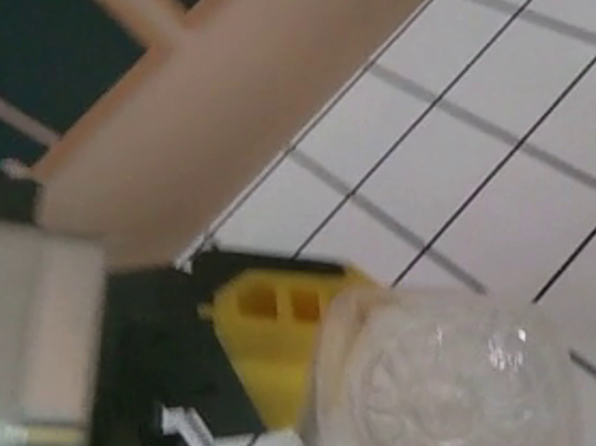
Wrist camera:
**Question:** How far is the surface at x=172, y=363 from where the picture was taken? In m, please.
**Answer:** 0.220 metres

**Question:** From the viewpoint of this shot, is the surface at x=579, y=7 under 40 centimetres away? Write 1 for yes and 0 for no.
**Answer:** 0

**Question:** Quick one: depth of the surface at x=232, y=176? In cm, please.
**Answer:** 77.0 centimetres

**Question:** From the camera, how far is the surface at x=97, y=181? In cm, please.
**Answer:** 76.0 centimetres

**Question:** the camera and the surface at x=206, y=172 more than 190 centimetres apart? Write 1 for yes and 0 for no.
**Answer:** 0

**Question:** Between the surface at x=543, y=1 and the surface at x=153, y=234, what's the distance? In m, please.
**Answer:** 0.397 metres

